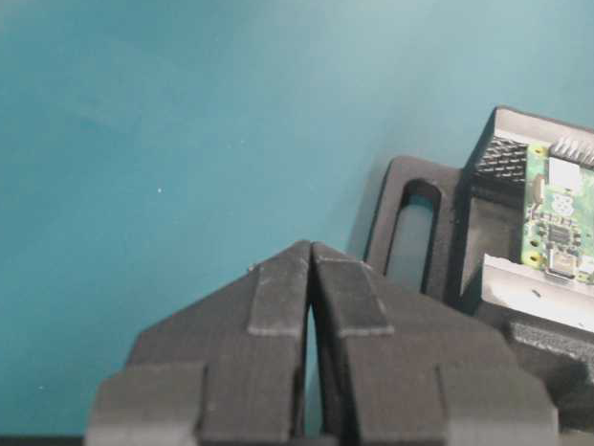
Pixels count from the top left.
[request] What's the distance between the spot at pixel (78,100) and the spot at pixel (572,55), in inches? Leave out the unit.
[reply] 11.0
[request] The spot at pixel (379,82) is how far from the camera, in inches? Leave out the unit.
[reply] 12.8
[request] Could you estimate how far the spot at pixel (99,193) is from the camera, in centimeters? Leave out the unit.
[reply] 25.6
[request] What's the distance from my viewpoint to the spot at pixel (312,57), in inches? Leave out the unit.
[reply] 13.0
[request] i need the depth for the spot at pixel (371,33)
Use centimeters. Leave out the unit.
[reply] 34.9
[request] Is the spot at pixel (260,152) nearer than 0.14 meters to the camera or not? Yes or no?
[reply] No
